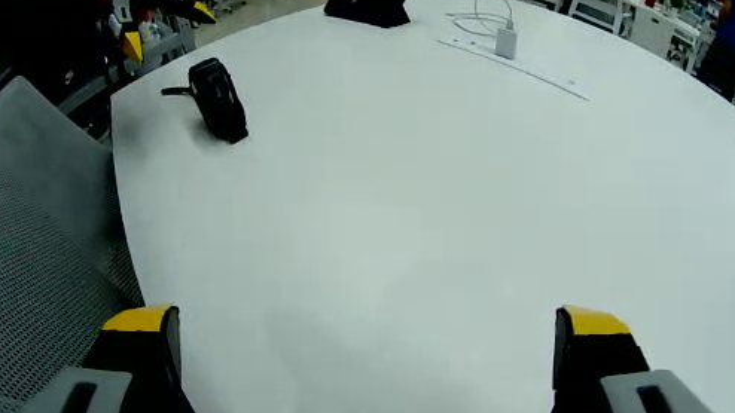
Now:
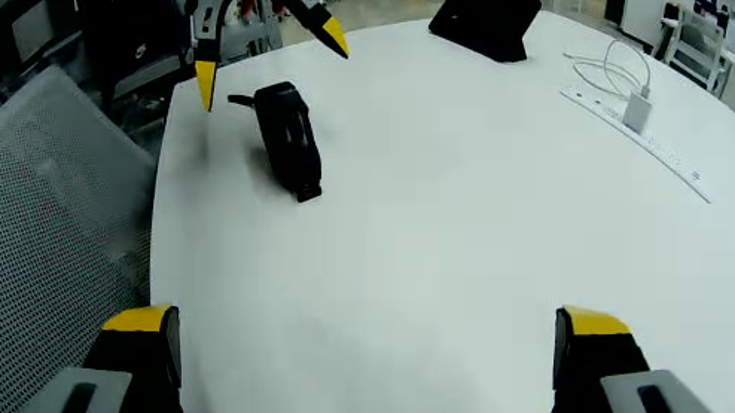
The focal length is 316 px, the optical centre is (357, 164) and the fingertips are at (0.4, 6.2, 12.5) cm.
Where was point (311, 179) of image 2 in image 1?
[238, 123]
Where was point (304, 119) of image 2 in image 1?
[228, 80]
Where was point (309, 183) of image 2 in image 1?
[238, 128]
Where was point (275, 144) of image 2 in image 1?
[209, 104]
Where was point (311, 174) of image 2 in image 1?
[238, 120]
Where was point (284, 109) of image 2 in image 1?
[213, 75]
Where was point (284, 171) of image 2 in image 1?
[218, 123]
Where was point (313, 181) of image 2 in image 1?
[240, 125]
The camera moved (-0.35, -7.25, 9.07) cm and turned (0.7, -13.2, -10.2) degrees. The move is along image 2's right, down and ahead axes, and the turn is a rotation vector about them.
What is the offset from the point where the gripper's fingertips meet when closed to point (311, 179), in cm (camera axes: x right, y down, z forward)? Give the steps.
Same point in image 1: (238, 123)
Lens distortion: small
Corrected for the turn = (238, 123) rotated by (-0.7, 13.2, 10.2) degrees = (324, 116)
Shift in y = 116 - 179 = -63 px
Pixels from centre = 116 - 164 = -48 px
Depth = (focal length * move down - pixels from centre * move ahead) / shift = (316 * (-7.25) - (-48) * 9.07) / (-63) = (-2291 - (-435.36)) / (-63) = -1855.64 / (-63) = 29.5 cm
Right of the camera = (x - centre x) * depth / focal length = (311 - 357) * 29.5 / 316 = -4.3 cm
Down from the camera = (y - centre y) * depth / focal length = (179 - 164) * 29.5 / 316 = 1.4 cm
Offset = (right, down, depth) - fingertips = (-4.3, 1.4, 29.5) - (0.4, 6.2, 12.5) = (-4.7, -4.8, 17.0) cm
Between the fingers? no
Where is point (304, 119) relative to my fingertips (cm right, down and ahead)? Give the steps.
Same point in image 1: (228, 80)
Lens distortion: too large to triangulate
Depth by eye ~ 27.3 cm
Right of the camera ~ -4.7 cm
Down from the camera ~ -4.0 cm
Offset = (right, down, depth) - fingertips = (-4.7, -4.0, 27.3) - (0.4, 6.2, 12.5) = (-5.1, -10.2, 14.8) cm
Between the fingers? no
